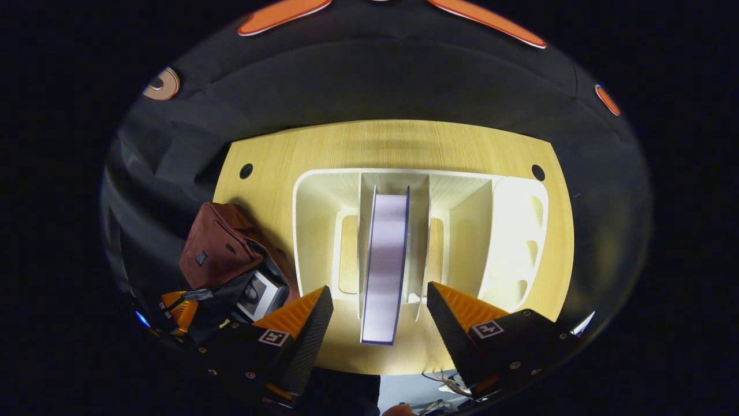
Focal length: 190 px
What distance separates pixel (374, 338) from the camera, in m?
0.126 meters

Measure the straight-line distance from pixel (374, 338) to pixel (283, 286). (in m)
0.303 meters

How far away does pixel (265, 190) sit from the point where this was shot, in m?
0.429 meters

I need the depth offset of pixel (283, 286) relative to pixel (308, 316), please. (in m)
0.254 meters

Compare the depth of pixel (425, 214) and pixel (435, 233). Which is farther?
Pixel (435, 233)

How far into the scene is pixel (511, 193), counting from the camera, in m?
0.189 meters

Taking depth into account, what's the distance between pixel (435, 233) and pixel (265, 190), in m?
0.424 meters

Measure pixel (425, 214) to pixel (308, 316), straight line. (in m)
0.176 meters

